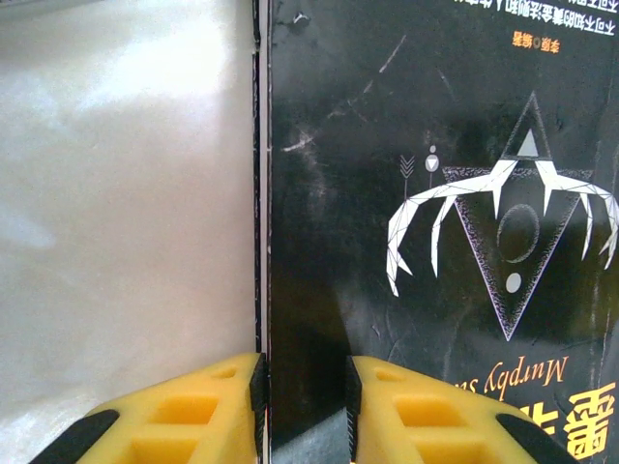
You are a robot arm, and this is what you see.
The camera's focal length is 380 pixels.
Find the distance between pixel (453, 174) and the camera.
Roughly 9.4 centimeters.

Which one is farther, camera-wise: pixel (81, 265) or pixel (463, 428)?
Pixel (81, 265).

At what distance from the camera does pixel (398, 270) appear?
Roughly 9.3 centimeters.

